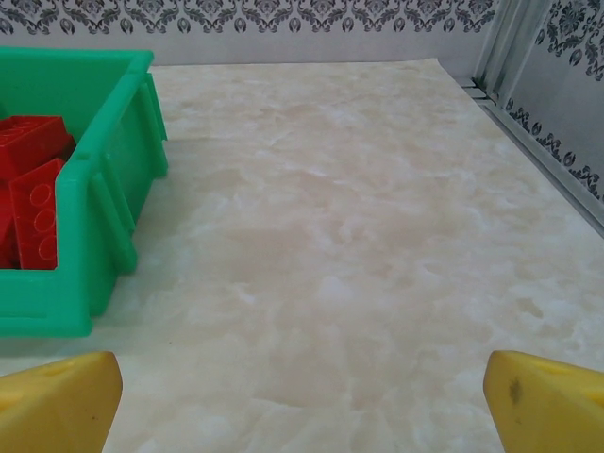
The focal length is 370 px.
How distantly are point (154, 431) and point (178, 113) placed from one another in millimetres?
276

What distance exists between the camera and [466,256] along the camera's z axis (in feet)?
0.758

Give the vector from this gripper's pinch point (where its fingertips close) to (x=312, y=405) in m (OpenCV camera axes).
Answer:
(0.004, 0.043, 0.071)

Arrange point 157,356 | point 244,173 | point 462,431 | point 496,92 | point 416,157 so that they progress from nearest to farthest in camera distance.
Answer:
1. point 462,431
2. point 157,356
3. point 244,173
4. point 416,157
5. point 496,92

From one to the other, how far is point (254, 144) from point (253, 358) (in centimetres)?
18.8

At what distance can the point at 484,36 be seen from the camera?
439 mm

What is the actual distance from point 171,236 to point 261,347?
98mm

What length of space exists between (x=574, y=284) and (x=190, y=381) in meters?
0.220

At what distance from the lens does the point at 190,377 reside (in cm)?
17.2

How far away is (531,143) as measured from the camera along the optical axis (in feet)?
1.319

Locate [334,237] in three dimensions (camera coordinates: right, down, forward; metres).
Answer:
(0.021, 0.004, 0.239)

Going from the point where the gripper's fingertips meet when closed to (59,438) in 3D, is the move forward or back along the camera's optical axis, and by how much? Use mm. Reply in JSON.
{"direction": "back", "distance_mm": 22}

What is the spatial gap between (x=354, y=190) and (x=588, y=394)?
0.214 metres

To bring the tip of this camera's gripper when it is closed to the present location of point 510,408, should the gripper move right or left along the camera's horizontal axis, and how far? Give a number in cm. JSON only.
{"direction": "right", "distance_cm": 4.7}

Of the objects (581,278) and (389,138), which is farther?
(389,138)

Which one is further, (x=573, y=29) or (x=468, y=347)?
(x=573, y=29)

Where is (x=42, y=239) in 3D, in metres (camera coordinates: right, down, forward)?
(-0.132, 0.004, 0.187)

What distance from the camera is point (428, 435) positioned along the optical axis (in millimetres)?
157

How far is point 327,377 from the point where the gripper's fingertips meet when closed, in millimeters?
88

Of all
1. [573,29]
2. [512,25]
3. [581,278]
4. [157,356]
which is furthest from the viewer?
[512,25]

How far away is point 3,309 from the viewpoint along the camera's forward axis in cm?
15.4

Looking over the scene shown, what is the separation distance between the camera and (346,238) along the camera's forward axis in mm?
238

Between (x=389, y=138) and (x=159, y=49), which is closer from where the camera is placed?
(x=389, y=138)

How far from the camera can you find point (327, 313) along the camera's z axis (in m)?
0.199

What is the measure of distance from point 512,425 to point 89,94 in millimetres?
280

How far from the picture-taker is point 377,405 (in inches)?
6.51

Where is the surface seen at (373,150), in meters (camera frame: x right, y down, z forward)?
(0.060, -0.067, 0.311)
